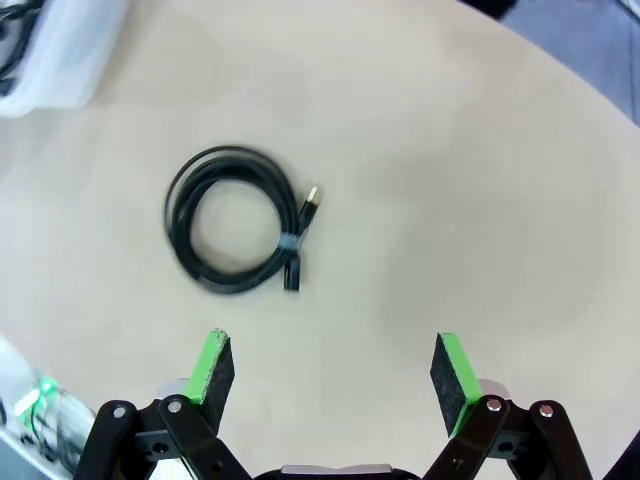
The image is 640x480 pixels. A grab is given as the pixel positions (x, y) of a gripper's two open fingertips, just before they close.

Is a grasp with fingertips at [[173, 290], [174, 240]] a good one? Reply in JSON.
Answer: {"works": false, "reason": "finger_hits_object"}

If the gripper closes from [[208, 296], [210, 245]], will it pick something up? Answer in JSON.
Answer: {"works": true}

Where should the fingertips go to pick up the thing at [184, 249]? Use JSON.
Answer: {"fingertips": [[213, 148], [227, 194]]}

